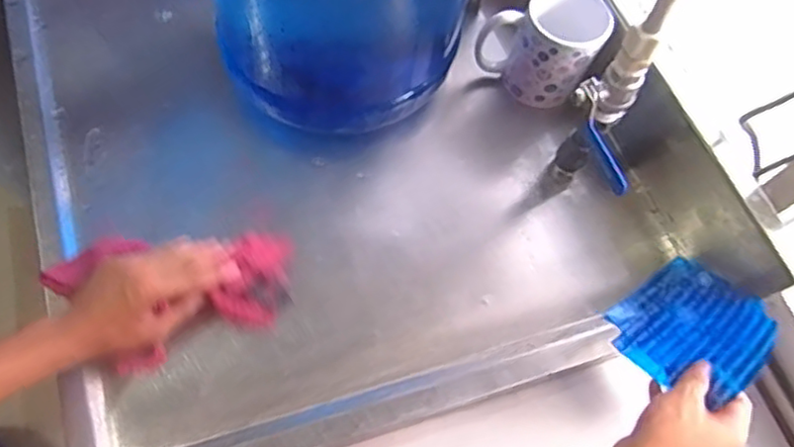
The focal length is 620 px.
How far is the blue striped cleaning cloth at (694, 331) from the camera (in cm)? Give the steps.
Opposite edges: (620, 301), (756, 378)
True size ≈ 14.0 cm
Size in the image = √((756 − 620)² + (378 − 301)²) = 156 px
Distance from the camera = focal length × true size ÷ size in the image = 620 × 14.0 ÷ 156 = 55.6 cm
